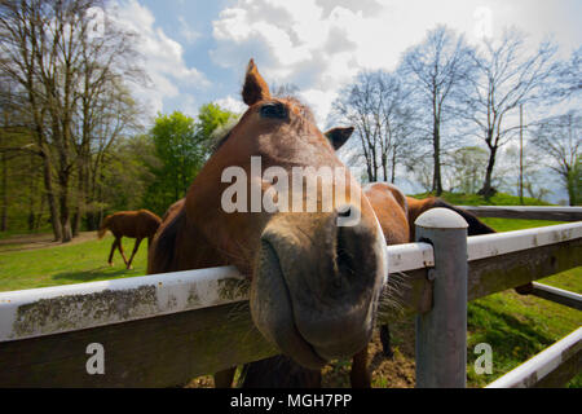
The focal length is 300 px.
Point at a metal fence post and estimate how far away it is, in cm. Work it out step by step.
Location: (445, 303)
Edges: (442, 387), (445, 208)
Apparent span = sqrt((445 - 442)^2 + (387 - 208)^2) = 179 px
Actual span: about 41.5 cm
Distance = focal length * actual span / apparent span = 300 * 41.5 / 179 = 69.6 cm
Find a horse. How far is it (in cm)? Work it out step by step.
Location: (280, 241)
Edges: (248, 62), (336, 357)
Apparent span = sqrt((336 - 248)^2 + (357 - 62)^2) = 308 px
Actual span: about 56.4 cm
Distance = focal length * actual span / apparent span = 300 * 56.4 / 308 = 54.9 cm
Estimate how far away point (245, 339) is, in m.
0.570
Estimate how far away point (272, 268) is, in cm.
53.2
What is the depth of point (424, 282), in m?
0.700
